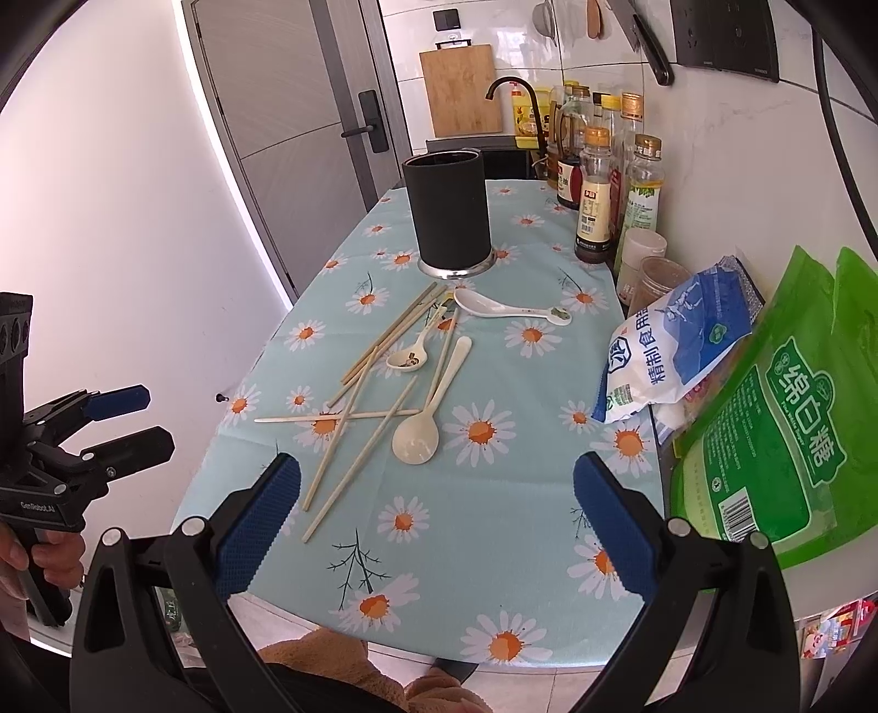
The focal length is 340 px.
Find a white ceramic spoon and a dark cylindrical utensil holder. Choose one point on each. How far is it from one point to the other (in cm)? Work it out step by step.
White ceramic spoon: at (480, 305), depth: about 39.8 cm
Dark cylindrical utensil holder: at (443, 181), depth: about 37.0 cm
Difference across the image: about 16.0 cm
Depth difference = 39.8 - 37.0 = 2.8 cm
Straight-line distance = sqrt(difference across the image^2 + depth difference^2) = sqrt(16.0^2 + 2.8^2) = 16.2 cm
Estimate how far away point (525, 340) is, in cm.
36.3
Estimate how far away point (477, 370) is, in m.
0.346
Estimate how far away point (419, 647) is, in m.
0.178
